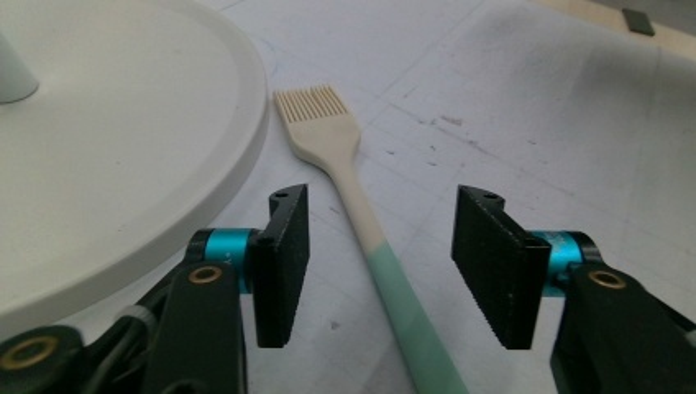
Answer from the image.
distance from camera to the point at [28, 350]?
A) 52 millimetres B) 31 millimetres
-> A
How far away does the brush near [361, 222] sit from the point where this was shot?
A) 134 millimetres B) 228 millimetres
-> A
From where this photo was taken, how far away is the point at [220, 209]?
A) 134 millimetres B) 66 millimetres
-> A
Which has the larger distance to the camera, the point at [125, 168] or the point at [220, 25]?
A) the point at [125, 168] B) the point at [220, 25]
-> B
